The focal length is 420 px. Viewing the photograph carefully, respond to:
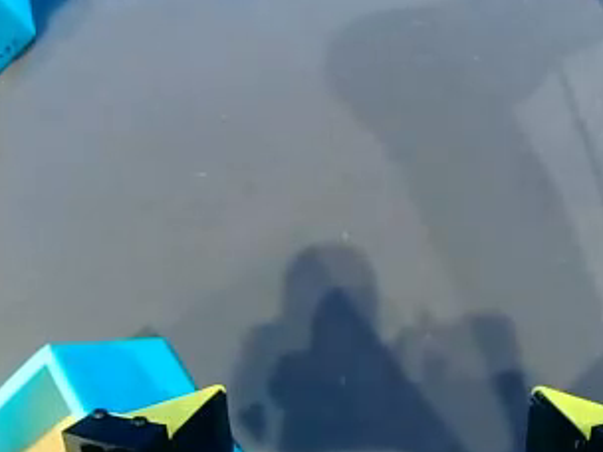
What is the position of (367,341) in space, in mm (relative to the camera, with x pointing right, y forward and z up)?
(48, 304, -87)

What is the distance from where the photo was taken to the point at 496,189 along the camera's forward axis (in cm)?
31.6

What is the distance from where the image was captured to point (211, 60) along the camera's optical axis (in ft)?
1.218

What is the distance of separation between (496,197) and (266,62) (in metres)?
0.235

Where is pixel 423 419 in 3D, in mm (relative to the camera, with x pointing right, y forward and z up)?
(88, 287, -149)

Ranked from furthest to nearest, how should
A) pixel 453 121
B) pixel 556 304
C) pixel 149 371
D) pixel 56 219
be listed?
pixel 56 219 → pixel 453 121 → pixel 556 304 → pixel 149 371

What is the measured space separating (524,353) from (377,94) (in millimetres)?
250

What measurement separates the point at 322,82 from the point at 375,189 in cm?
10.9

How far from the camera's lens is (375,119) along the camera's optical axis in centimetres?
34.0

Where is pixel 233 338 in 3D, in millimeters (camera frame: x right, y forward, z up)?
(-55, 317, -86)

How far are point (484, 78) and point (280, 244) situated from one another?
0.765 feet

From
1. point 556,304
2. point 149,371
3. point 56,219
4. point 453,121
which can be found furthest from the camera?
point 56,219

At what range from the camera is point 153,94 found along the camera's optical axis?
0.371 metres

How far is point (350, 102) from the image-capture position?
34.6 centimetres

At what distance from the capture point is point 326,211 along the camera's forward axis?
0.328 metres

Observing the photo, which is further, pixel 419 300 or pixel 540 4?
pixel 540 4

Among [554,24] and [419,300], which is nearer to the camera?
[419,300]

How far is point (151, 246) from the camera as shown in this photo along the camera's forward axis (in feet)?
1.115

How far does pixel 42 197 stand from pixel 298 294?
0.914 feet

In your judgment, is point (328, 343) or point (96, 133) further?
point (96, 133)

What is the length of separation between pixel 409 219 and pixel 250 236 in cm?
12.6

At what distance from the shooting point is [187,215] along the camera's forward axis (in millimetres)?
342

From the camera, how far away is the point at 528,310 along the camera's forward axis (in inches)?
11.53
